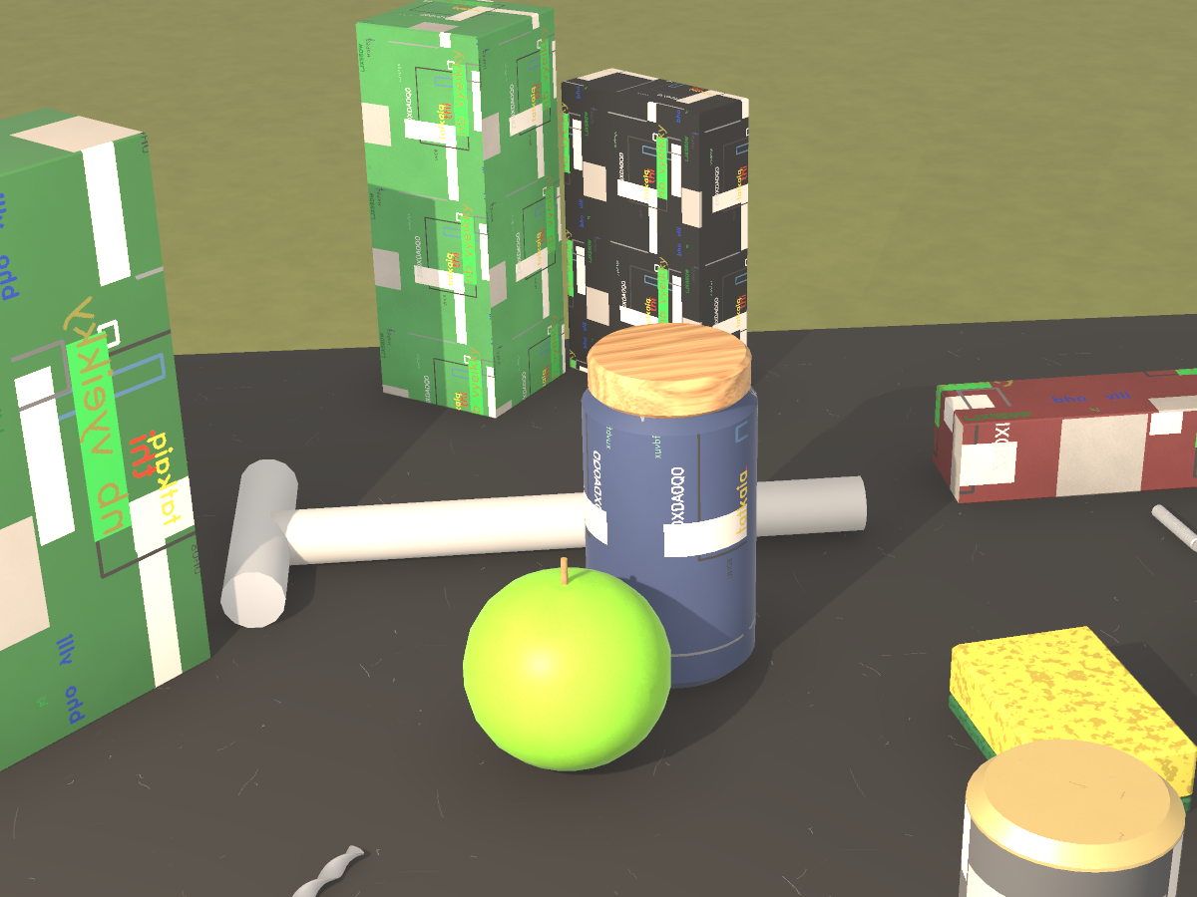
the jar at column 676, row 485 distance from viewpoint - 75 centimetres
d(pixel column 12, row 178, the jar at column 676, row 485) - 26 centimetres
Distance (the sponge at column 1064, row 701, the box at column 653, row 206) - 38 centimetres
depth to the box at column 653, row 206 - 100 centimetres
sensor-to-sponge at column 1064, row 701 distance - 73 centimetres
